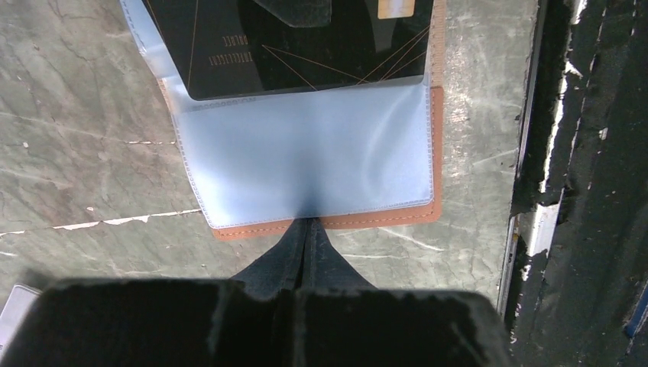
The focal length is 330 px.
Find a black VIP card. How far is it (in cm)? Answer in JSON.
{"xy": [241, 55], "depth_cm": 10.9}
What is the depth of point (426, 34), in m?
0.103
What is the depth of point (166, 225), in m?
0.158
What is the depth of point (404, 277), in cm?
17.1
